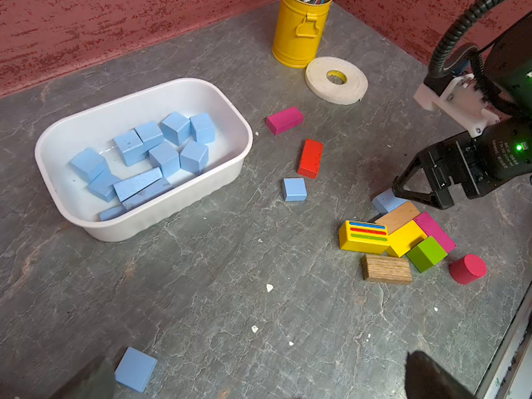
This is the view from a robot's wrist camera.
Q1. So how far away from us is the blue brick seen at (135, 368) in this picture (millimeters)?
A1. 290 millimeters

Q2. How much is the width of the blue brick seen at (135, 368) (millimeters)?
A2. 32 millimeters

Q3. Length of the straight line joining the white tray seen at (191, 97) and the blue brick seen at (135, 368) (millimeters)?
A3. 344 millimeters

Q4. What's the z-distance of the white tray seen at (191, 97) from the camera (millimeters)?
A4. 454 millimeters

